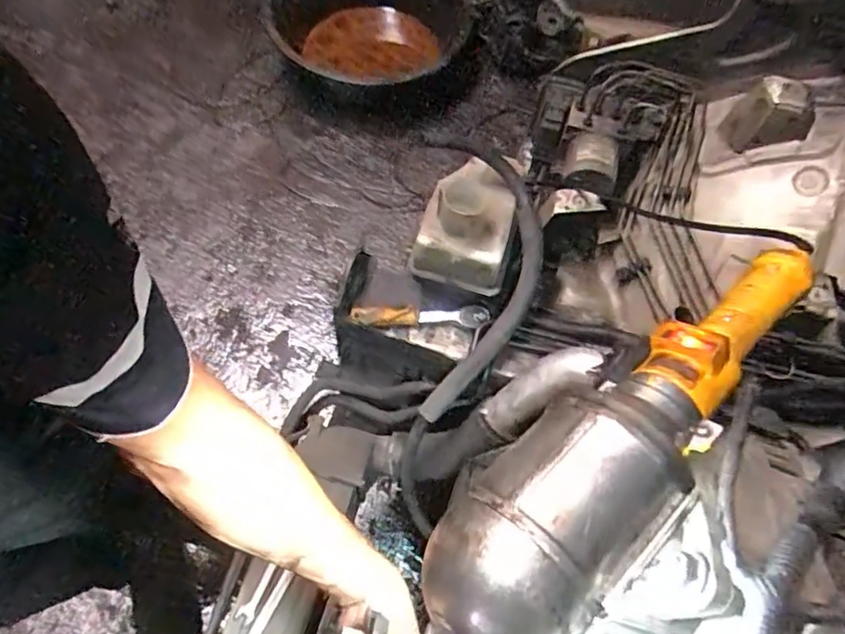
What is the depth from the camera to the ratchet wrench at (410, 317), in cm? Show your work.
Edge pixels: (348, 318), (491, 318)
Actual size across the view: about 18.5 cm
Size in the image = 491 - 348 = 143 px
Focal length: about 580 px
Distance = focal length * actual size / size in the image = 580 * 18.5 / 143 = 75.0 cm
